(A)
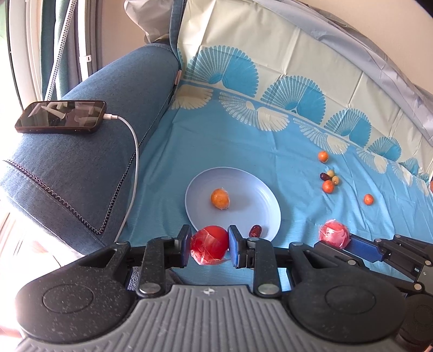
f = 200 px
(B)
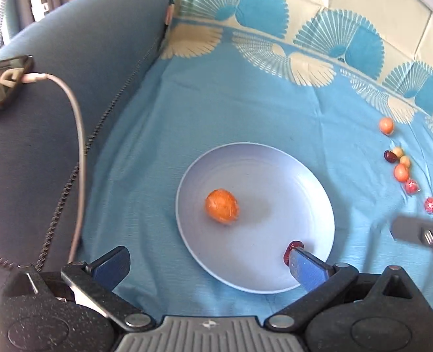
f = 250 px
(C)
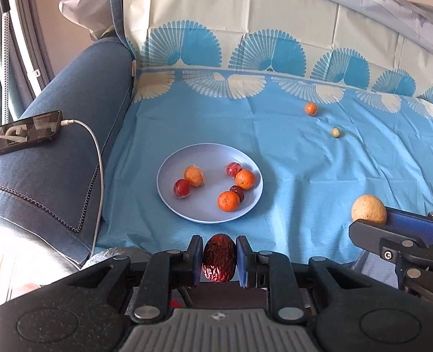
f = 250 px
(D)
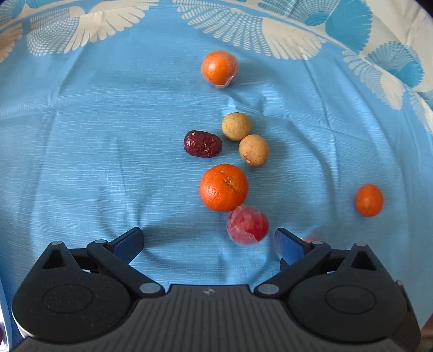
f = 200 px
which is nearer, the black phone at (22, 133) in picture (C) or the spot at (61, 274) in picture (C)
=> the black phone at (22, 133) in picture (C)
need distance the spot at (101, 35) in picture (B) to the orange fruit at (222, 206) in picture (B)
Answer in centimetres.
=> 28.5 centimeters
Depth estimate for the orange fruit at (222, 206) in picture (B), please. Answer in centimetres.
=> 26.9 centimeters
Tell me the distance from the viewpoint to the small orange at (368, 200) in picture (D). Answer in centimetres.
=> 16.6 centimeters
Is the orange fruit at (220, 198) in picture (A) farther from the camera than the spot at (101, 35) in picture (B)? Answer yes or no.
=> yes
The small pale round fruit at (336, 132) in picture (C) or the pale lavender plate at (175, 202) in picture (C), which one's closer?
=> the pale lavender plate
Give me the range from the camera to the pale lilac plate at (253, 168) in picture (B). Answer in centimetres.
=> 32.9 centimeters
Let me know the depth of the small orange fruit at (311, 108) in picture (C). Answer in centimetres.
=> 63.9 centimeters
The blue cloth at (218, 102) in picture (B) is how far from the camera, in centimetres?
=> 40.9 centimeters
